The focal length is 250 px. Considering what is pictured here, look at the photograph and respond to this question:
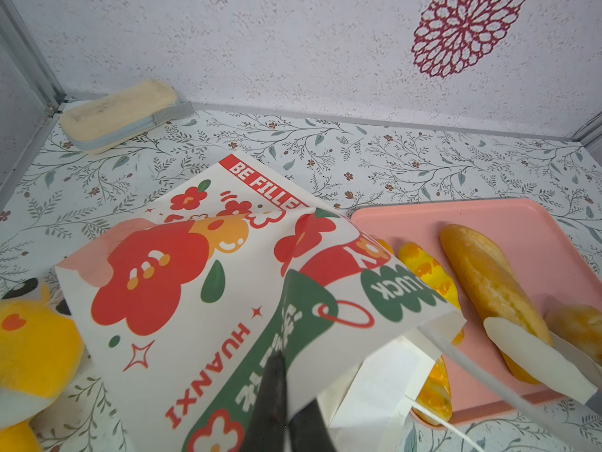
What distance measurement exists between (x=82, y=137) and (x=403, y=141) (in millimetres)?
562

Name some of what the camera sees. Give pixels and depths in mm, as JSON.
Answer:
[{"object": "paper bag", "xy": [187, 298], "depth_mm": 134}, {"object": "beige block", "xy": [117, 113], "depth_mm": 377}, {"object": "yellow plush toy", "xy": [3, 344], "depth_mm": 187}]

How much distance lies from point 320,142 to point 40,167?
45.2cm

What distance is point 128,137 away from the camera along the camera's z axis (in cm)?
40.0

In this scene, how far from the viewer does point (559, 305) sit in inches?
15.85

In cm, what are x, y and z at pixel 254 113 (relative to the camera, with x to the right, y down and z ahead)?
(-9.5, -20.9, 49.8)

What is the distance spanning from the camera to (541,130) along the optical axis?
2.184 ft

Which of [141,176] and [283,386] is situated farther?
[141,176]

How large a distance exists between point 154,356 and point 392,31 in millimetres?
553

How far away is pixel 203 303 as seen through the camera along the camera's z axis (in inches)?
5.19

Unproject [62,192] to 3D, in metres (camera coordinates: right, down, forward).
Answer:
(-0.343, -0.045, 0.343)

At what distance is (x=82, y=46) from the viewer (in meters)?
0.406

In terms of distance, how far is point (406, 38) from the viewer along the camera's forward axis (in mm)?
465

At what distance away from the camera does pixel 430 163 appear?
516mm

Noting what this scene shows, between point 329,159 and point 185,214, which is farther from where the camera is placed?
point 329,159

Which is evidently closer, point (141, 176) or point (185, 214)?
point (185, 214)

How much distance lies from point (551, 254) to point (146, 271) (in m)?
0.589

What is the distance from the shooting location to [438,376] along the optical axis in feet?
0.960
